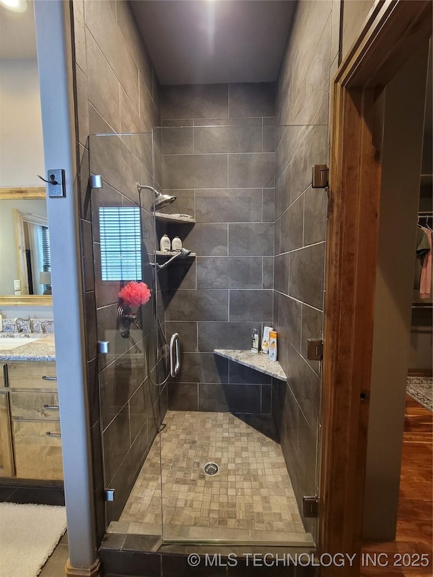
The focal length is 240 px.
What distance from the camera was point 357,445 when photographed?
1025 millimetres

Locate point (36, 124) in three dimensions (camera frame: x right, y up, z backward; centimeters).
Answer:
(-139, 126, -188)

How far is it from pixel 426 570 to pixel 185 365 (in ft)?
6.40

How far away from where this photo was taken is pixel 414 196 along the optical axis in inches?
47.3

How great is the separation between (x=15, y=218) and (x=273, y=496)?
272cm

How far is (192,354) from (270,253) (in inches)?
49.4

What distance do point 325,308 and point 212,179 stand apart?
1765 mm

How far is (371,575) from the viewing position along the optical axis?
121 cm

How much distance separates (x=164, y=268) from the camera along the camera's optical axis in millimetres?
2254

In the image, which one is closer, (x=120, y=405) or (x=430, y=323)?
(x=120, y=405)

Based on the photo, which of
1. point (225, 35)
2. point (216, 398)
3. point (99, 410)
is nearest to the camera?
point (99, 410)

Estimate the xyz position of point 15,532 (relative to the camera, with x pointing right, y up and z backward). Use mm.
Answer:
(-1166, -1416, -1419)

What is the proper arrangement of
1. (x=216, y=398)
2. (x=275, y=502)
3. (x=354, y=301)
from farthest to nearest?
1. (x=216, y=398)
2. (x=275, y=502)
3. (x=354, y=301)

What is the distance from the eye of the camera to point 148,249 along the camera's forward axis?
1.75 m

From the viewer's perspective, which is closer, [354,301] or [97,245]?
[354,301]

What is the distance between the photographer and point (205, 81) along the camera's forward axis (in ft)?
7.30

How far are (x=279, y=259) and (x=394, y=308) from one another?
3.09 feet

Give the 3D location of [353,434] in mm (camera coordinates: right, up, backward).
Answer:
(571, -609, -1018)

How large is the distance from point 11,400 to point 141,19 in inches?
107

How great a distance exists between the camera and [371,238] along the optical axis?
0.96m

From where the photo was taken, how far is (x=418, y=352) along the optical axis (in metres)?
3.47

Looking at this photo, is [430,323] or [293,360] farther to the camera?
[430,323]

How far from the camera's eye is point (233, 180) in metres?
2.29
